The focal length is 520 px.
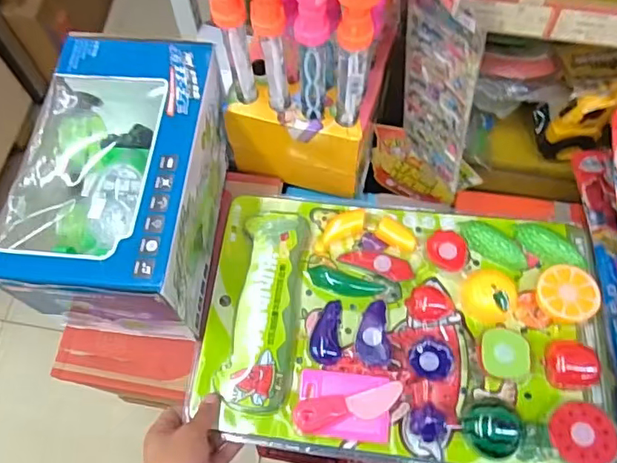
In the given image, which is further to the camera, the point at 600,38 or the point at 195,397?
the point at 195,397

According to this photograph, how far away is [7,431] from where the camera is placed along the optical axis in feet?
4.72

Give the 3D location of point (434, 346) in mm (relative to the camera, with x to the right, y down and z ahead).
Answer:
(128, 117, 536)

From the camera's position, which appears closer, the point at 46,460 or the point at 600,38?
the point at 600,38

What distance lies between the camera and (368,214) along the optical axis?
64.8 centimetres

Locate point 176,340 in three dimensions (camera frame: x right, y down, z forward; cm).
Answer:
(-15.4, 12.7, 60.0)

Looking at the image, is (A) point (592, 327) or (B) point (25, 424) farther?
(B) point (25, 424)

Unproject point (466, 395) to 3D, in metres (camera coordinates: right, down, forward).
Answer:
(0.165, 0.172, 0.551)

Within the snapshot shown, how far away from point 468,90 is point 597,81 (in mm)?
271

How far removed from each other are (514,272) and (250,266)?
0.30m

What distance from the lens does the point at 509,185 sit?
707 millimetres

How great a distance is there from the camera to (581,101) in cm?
65.6

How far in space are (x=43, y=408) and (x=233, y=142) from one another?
1299mm

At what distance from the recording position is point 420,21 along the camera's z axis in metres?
0.49

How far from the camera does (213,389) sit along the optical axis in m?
0.56

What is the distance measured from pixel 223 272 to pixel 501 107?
1.322 feet

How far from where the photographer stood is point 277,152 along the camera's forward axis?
2.170 ft

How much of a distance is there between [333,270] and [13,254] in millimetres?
338

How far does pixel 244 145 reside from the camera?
0.64 m

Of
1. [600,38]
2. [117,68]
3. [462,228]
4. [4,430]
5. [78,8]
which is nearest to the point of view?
[600,38]

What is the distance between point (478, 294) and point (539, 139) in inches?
10.88

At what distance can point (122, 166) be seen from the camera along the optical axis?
1.784ft

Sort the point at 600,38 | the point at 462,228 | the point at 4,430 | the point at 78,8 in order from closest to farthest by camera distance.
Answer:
the point at 600,38
the point at 462,228
the point at 4,430
the point at 78,8
